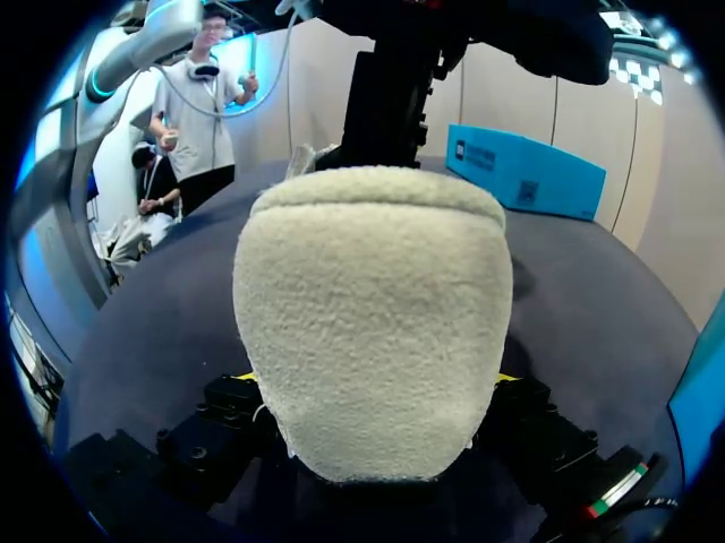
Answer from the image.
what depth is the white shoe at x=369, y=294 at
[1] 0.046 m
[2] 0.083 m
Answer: 1
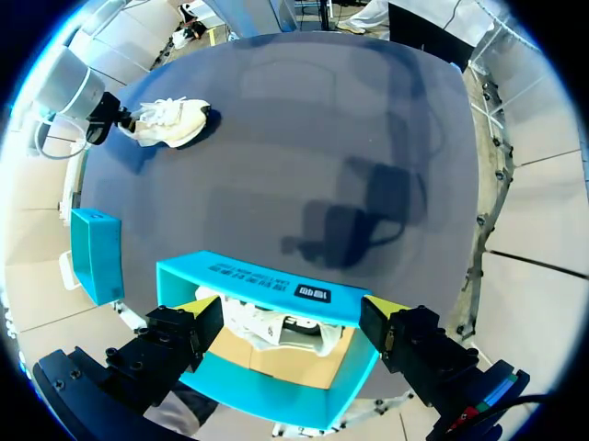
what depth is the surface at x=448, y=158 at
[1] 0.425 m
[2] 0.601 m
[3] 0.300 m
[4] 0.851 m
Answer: 3
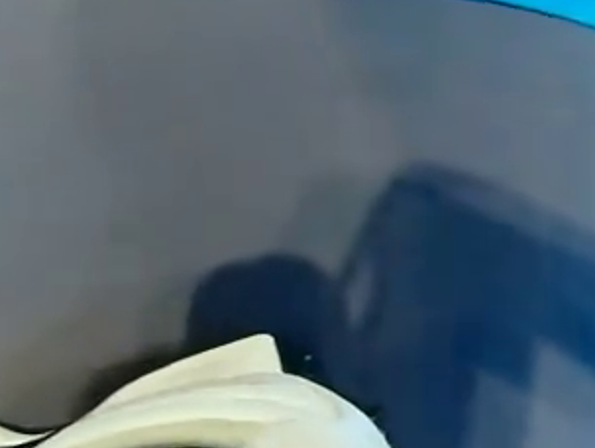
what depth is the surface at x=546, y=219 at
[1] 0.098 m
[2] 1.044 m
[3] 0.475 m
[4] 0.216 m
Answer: 4
